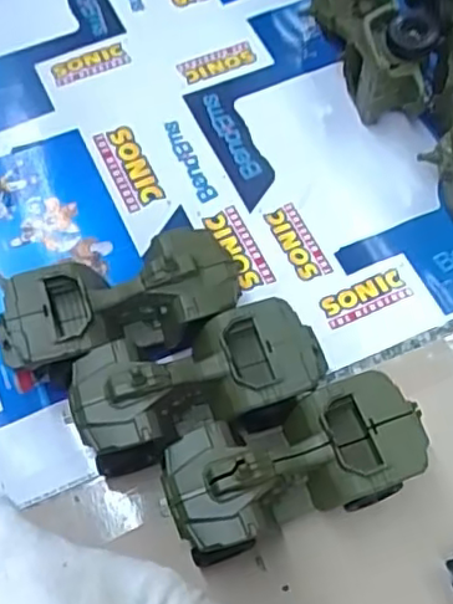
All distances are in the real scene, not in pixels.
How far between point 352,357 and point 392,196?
164 millimetres

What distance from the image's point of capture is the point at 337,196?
65.9cm

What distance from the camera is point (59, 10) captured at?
2.763 feet

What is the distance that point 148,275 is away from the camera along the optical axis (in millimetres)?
527

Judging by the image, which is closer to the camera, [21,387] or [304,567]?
[304,567]

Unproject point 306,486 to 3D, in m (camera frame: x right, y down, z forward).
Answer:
(0.057, 0.131, 0.502)

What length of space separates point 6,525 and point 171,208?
0.415 m

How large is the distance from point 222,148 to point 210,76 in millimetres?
90

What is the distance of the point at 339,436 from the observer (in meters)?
0.504

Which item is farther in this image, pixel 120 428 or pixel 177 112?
pixel 177 112

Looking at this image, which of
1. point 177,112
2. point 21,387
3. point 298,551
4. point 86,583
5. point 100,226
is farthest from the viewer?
point 177,112

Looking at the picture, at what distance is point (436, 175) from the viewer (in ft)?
2.158

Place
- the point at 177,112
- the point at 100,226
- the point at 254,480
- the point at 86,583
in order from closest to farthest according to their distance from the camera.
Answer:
the point at 86,583
the point at 254,480
the point at 100,226
the point at 177,112

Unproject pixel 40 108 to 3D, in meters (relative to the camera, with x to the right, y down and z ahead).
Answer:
(-0.183, -0.189, 0.707)

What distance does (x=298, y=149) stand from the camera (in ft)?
2.246

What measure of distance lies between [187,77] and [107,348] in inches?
13.26

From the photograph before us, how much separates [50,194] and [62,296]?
0.145 metres

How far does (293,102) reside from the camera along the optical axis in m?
0.715

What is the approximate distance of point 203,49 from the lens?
2.429ft

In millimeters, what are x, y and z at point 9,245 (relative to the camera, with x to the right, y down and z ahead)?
(-191, -49, 626)

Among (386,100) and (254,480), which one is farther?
(386,100)

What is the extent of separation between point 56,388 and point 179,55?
37.4cm

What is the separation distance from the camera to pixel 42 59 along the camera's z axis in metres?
0.730
